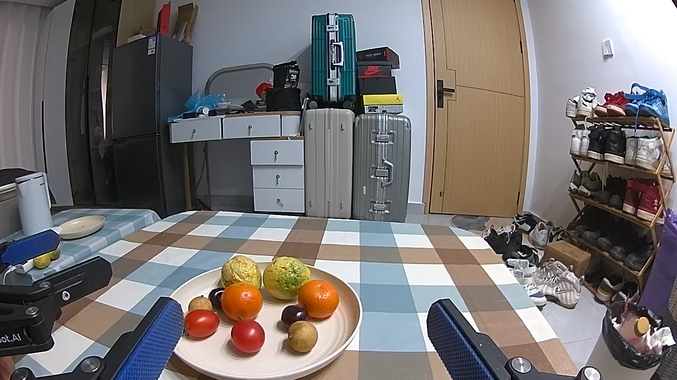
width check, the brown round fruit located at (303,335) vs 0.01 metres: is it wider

Yes.

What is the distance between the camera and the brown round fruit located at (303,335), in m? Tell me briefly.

It's about 0.239 metres away.

